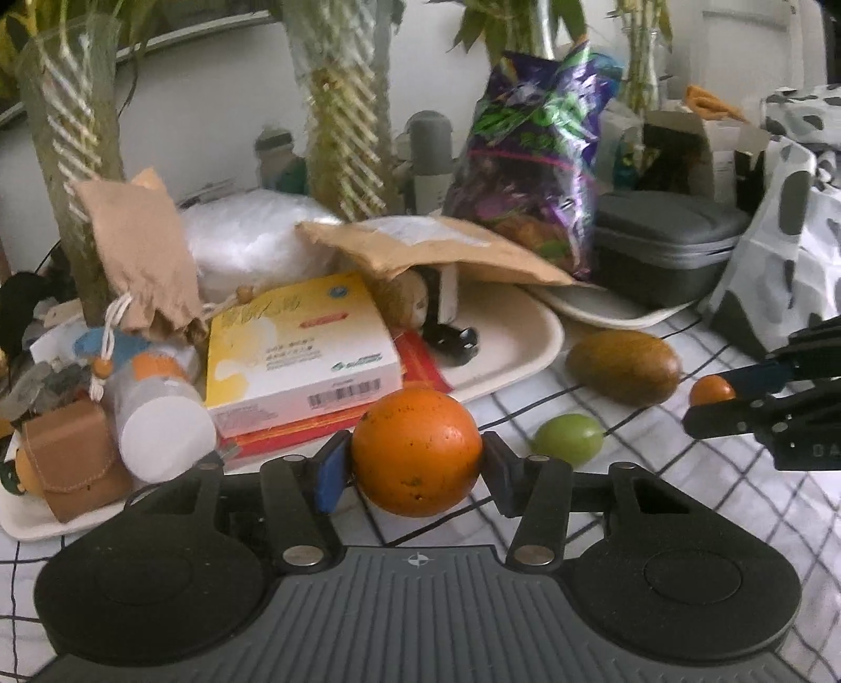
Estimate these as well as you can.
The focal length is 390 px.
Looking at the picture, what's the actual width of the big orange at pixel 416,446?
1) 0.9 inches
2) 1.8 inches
2)
